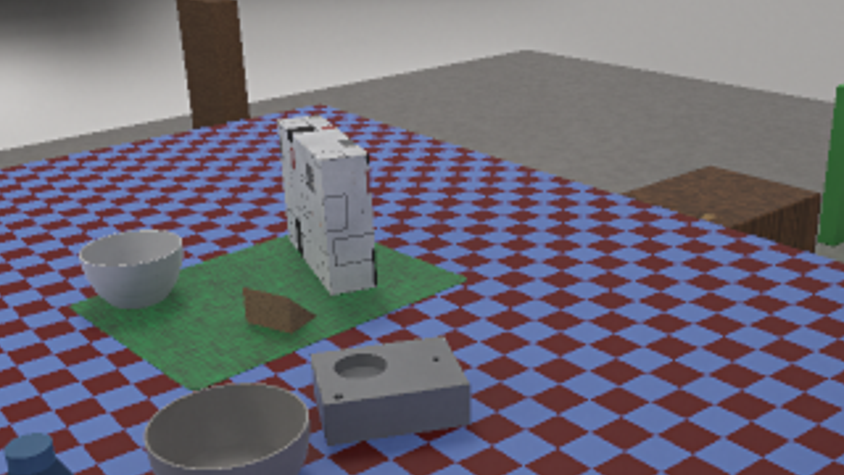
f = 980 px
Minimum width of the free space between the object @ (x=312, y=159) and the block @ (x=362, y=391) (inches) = 8
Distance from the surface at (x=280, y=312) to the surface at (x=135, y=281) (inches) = 7
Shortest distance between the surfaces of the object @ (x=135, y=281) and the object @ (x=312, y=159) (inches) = 6
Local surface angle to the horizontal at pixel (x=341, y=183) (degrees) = 90
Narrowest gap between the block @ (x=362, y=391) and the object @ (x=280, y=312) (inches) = 5
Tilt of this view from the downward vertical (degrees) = 69
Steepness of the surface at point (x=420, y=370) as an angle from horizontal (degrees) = 0
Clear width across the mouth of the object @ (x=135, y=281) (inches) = 4
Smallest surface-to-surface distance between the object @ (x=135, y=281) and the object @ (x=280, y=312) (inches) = 4
